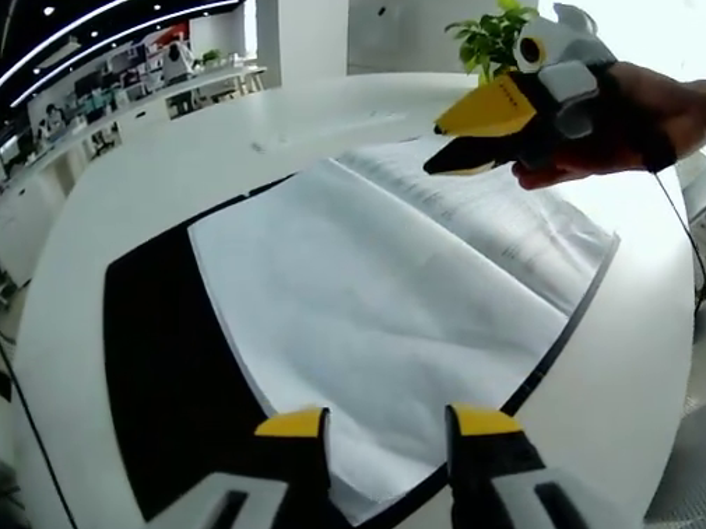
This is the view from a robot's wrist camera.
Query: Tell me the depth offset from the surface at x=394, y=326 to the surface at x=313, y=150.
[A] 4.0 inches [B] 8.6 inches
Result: B
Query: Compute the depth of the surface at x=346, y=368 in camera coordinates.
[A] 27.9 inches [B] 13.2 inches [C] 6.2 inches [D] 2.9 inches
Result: C
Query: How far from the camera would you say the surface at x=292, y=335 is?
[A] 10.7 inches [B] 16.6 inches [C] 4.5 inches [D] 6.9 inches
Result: D
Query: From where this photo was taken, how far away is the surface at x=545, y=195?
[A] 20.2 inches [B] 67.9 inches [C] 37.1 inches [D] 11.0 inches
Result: D
